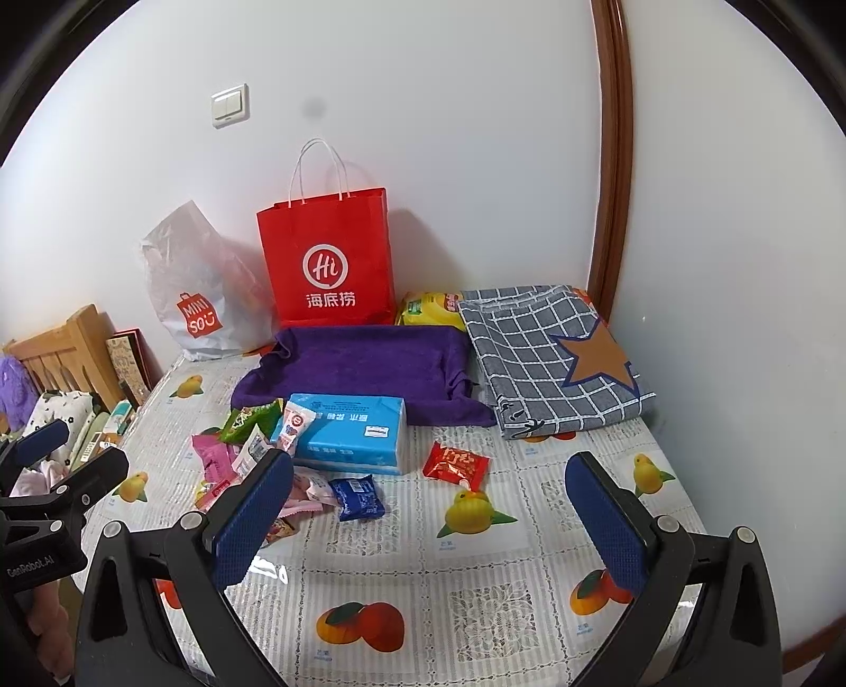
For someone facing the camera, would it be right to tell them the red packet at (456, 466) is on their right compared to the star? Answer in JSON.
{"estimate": "yes"}
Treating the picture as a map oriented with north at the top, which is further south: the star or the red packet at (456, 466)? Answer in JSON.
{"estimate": "the red packet"}
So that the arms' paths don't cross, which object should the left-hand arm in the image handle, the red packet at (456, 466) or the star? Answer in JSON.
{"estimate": "the red packet"}
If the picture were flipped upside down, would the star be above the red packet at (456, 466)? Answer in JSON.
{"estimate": "no"}
